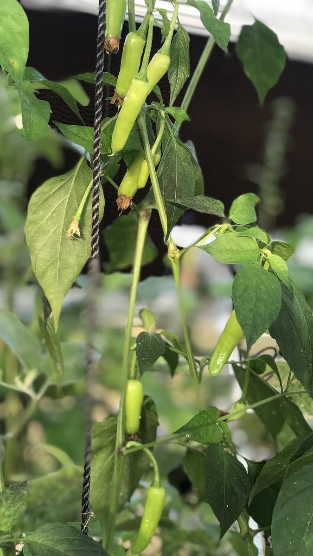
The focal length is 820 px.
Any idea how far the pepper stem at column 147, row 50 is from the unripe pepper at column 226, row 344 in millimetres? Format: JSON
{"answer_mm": 173}

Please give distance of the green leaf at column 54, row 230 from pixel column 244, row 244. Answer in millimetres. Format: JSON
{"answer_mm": 118}

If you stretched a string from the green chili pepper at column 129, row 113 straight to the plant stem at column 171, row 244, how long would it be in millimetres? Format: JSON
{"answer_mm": 79}

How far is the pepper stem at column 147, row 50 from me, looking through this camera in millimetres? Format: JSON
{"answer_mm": 433}

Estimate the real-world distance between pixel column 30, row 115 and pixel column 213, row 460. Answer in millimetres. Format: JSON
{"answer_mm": 221}

